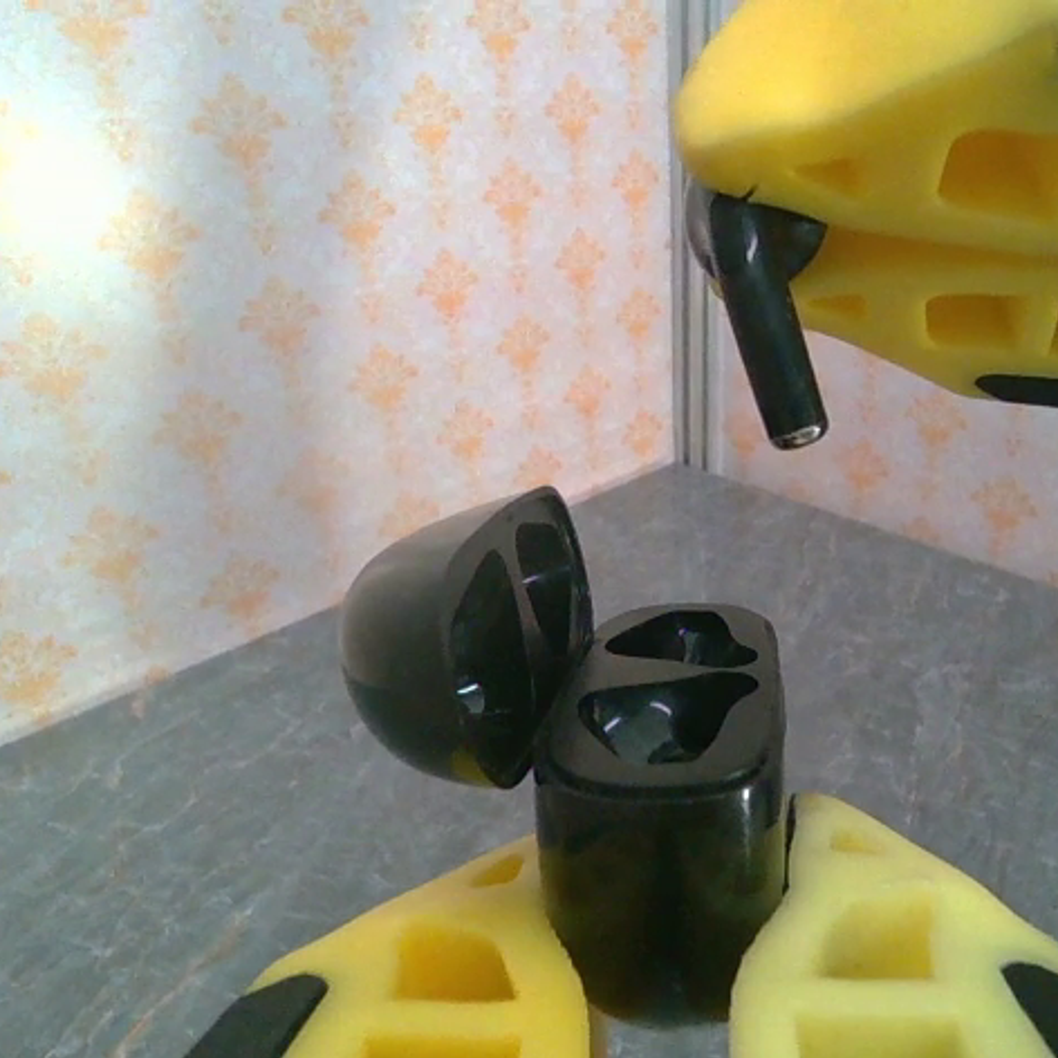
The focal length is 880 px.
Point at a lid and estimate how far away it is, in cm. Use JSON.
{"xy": [465, 633], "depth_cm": 7.1}
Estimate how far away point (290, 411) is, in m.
0.644
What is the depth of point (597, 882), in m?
0.067
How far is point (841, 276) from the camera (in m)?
0.091
